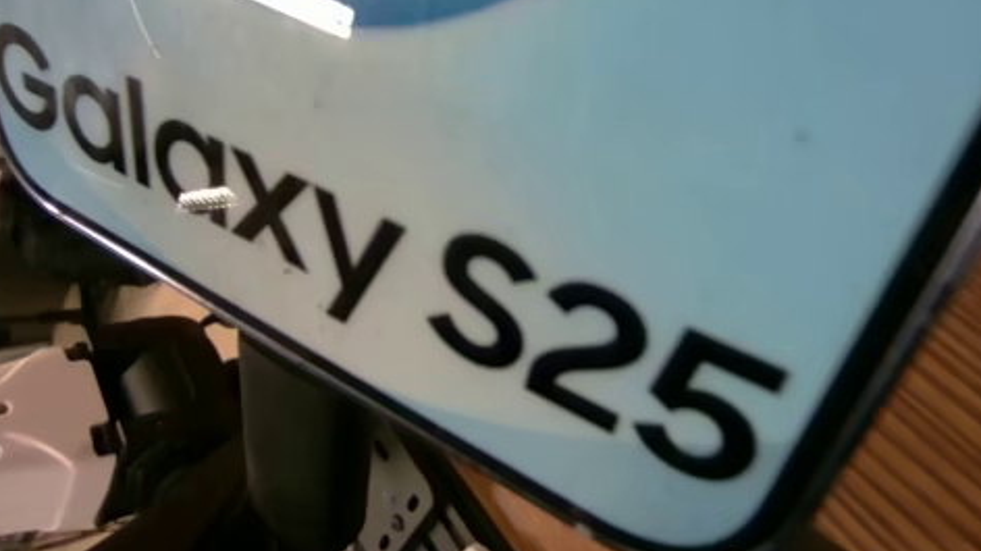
Robot, is the phone at [612, 75] under 100mm from your finger tips? Reply YES or NO. -> YES
